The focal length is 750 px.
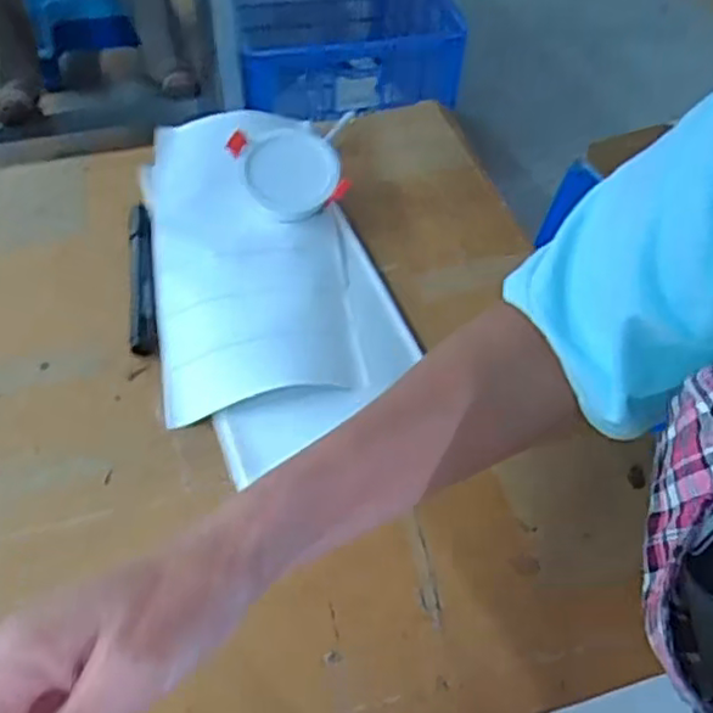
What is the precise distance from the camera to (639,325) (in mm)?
305

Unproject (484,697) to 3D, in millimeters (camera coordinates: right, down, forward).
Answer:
(60, 160, 353)

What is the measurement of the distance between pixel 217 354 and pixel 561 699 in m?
0.266

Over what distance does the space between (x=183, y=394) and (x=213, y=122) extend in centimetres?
26.7

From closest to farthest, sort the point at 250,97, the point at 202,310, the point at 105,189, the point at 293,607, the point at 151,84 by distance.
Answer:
1. the point at 293,607
2. the point at 202,310
3. the point at 105,189
4. the point at 250,97
5. the point at 151,84

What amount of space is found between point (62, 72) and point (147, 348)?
2.091 meters

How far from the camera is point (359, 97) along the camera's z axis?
1686 mm

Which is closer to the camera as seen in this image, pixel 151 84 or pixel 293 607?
pixel 293 607

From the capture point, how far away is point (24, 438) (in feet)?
1.447

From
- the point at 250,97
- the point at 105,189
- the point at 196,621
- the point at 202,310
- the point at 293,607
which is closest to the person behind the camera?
the point at 196,621

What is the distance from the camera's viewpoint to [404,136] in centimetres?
61.6

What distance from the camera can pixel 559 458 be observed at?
43.1 centimetres

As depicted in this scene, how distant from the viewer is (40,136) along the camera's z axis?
1.757 metres

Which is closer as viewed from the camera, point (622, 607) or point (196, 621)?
point (196, 621)

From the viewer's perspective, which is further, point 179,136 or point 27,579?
point 179,136

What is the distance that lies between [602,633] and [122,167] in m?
0.479

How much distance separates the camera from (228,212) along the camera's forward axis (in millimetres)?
539

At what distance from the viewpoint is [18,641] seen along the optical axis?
0.232 metres

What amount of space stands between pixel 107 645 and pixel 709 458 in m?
0.209

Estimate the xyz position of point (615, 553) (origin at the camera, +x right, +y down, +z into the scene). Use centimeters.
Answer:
(13.6, 10.3, 39.5)

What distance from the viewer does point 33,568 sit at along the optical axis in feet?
1.267

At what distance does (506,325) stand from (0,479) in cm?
29.0

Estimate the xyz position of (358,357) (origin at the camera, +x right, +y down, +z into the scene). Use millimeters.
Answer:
(1, 0, 463)
